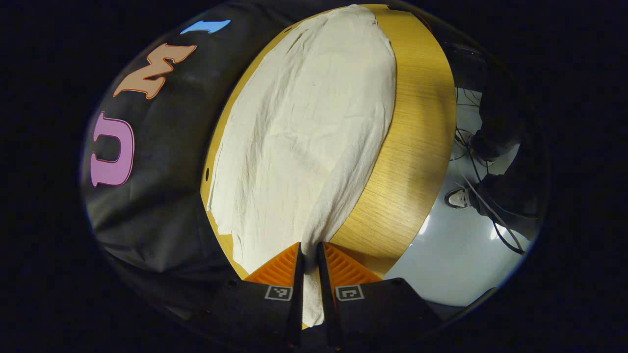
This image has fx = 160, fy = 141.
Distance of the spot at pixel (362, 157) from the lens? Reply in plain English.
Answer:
Approximately 123 mm.
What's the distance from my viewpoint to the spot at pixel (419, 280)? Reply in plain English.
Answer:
Roughly 410 mm.
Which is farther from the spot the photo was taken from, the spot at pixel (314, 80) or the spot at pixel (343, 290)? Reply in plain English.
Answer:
I'd go with the spot at pixel (314, 80).
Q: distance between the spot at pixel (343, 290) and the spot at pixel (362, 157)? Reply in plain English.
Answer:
Best guess: 109 mm.
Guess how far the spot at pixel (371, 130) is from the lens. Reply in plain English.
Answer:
119 mm from the camera.
